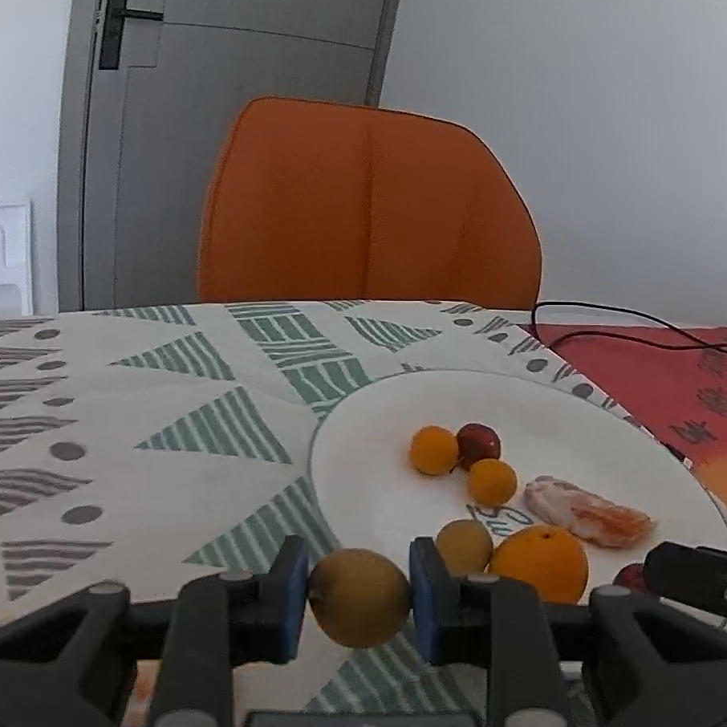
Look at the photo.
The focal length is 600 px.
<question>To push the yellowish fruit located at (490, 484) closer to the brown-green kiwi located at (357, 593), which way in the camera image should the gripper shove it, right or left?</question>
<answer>left</answer>
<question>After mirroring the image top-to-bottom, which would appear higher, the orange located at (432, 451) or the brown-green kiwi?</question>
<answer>the brown-green kiwi</answer>
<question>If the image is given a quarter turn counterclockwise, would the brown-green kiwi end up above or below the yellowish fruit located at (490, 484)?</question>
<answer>below</answer>
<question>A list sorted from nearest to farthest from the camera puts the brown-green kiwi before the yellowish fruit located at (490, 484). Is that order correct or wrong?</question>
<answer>correct</answer>
